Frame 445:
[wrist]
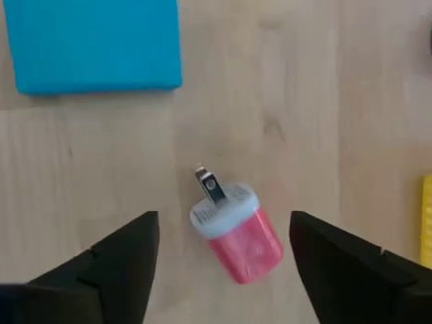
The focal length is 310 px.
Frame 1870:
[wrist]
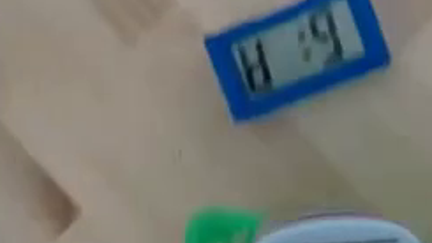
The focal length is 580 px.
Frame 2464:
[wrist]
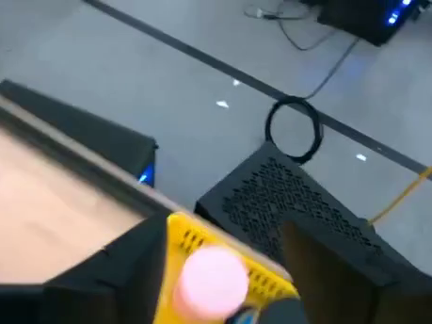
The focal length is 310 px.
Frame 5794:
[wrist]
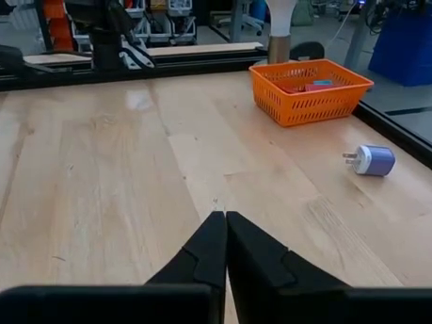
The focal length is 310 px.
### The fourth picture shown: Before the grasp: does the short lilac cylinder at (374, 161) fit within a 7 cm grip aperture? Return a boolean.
true

